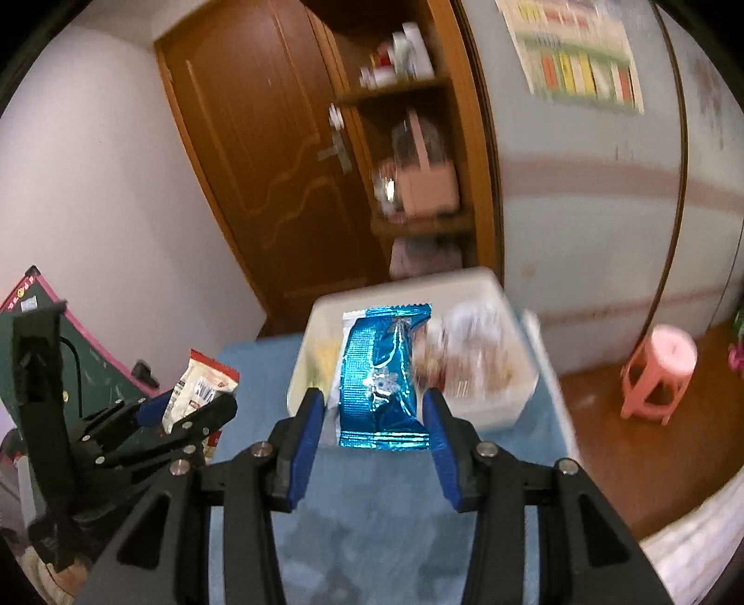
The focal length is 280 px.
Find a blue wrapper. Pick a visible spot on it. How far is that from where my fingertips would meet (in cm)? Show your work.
Where the fingertips would meet: at (375, 398), depth ~ 12.9 cm
Blue wrapper: at (375, 387), depth ~ 11.8 cm
Forward = object depth - fingertip depth = 11.8 - 12.9 = -1.1 cm
Right of the fingertips ~ 0.0 cm
Down from the fingertips ~ -0.8 cm
Straight-line distance = sqrt(forward**2 + right**2 + down**2) = sqrt((-1.1)**2 + 0.0**2 + (-0.8)**2) = 1.4 cm
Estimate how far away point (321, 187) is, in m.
1.23
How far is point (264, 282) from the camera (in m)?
1.63
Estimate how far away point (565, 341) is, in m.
0.90
